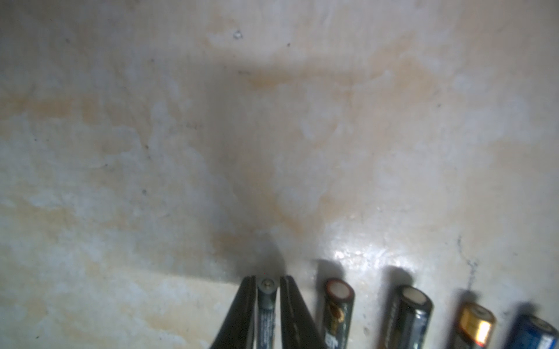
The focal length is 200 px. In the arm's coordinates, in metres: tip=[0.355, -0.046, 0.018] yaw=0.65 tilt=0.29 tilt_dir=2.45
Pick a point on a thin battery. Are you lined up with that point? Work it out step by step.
Thin battery: pixel (266, 305)
Where the gripper would land: (273, 285)
Offset right in the picture ≈ -0.003 m
Offset up in the picture ≈ -0.006 m
Picture right, in the arm's axes = (cos(yaw), sin(yaw)) = (cos(0.65), sin(0.65)) = (0.796, 0.605)
Picture up, in the arm's axes = (-sin(yaw), cos(yaw)) = (-0.605, 0.796)
Move = offset right × picture right + offset up × picture up = -0.003 × (0.796, 0.605) + (-0.006) × (-0.605, 0.796) = (0.001, -0.007) m
Goal = tip + move = (0.355, -0.046) + (0.001, -0.007) = (0.356, -0.053) m
Distance to move = √(0.001² + (-0.007)²) = 0.007 m
Lined up (within 0.02 m)? 0.007 < 0.02, so yes
